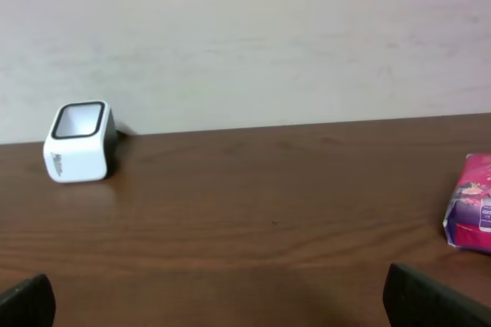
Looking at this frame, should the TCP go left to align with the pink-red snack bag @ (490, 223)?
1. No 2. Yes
1.
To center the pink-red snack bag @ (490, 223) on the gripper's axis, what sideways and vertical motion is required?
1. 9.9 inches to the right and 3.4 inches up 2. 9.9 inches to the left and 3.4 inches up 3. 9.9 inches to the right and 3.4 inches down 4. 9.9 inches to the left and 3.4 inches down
3.
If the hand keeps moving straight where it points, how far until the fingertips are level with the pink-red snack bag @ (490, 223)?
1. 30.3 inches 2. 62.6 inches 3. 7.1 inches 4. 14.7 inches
3.
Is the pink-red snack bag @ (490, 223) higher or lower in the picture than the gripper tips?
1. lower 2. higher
2.
